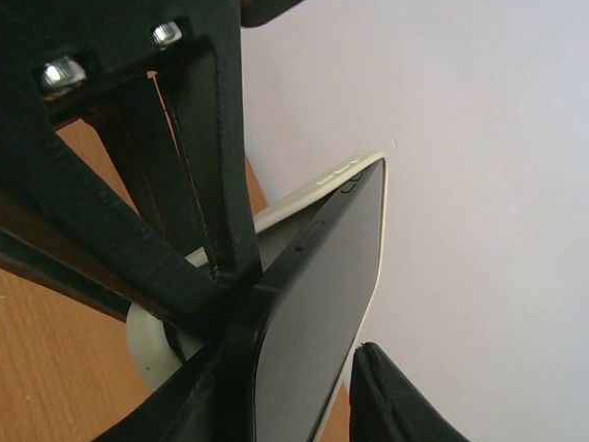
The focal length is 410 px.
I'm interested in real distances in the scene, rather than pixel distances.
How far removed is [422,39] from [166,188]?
16.11 inches

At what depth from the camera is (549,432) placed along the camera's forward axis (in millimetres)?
408

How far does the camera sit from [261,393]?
0.079 metres

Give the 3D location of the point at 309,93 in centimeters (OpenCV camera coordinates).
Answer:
(1.9, -16.2, 51.3)

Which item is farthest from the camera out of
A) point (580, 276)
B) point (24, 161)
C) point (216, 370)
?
point (580, 276)

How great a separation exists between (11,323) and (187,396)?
0.924ft

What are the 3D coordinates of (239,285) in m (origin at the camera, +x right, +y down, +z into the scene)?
(-0.013, 0.015, 0.096)

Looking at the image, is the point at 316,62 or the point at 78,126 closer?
the point at 78,126

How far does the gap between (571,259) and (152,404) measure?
0.426 m

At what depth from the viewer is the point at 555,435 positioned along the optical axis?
40.5 centimetres

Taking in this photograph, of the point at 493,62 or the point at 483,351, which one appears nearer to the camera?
the point at 493,62

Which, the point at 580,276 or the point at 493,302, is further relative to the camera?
the point at 493,302

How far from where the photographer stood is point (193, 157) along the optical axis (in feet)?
0.308

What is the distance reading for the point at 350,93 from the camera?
18.98 inches

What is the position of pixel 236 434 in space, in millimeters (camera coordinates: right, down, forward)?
(-11, 40, 76)

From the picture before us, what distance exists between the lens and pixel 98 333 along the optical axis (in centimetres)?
31.8

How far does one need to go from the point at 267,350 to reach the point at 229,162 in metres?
0.041

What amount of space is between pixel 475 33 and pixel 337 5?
167 mm

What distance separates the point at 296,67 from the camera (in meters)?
0.520

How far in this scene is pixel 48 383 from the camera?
10.94 inches

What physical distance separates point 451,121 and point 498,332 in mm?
226

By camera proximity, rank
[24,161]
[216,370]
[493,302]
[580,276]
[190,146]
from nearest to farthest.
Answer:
[24,161]
[216,370]
[190,146]
[580,276]
[493,302]

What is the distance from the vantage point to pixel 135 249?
70 millimetres
